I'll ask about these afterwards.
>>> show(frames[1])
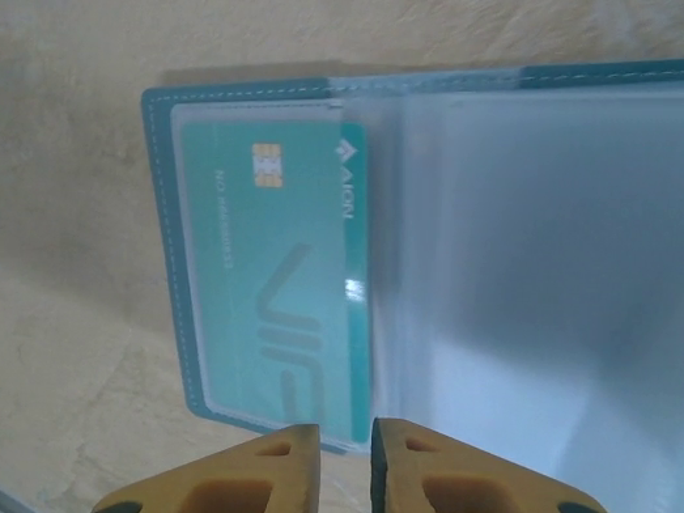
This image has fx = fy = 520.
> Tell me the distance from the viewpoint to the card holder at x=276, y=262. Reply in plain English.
Roughly 5.5 inches from the viewpoint.
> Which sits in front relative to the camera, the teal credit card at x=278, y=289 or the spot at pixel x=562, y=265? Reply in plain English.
The spot at pixel x=562, y=265 is closest.
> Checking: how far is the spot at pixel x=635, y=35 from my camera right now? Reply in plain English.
Depth: 3.8 inches.
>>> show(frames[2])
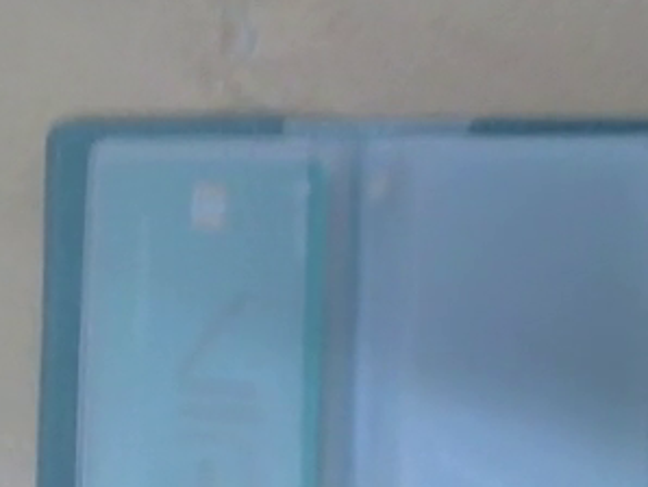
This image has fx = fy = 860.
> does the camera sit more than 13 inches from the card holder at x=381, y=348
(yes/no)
No
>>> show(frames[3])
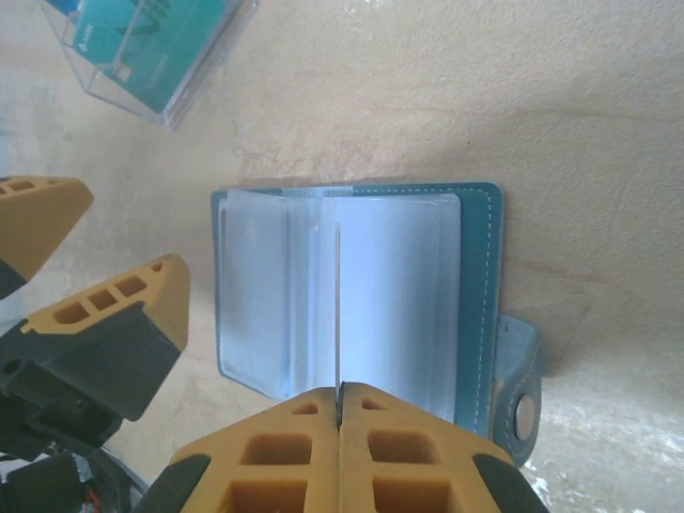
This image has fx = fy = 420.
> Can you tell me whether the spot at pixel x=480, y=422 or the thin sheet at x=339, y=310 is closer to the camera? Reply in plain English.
Should be the spot at pixel x=480, y=422.
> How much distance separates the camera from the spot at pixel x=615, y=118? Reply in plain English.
Close to 4.3 inches.
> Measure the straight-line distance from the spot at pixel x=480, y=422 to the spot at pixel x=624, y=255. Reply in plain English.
My estimate is 2.5 inches.
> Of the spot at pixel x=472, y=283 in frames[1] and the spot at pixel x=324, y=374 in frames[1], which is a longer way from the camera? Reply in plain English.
The spot at pixel x=324, y=374 in frames[1] is further.
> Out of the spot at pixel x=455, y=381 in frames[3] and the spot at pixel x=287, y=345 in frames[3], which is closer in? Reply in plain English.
Going with the spot at pixel x=455, y=381 in frames[3].
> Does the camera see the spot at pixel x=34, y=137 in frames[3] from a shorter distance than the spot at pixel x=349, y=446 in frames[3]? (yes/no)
No
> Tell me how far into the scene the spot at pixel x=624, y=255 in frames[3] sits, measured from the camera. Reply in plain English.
It's about 4.3 inches away.
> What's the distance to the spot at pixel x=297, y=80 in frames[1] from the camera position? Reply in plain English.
Somewhere near 5.0 inches.
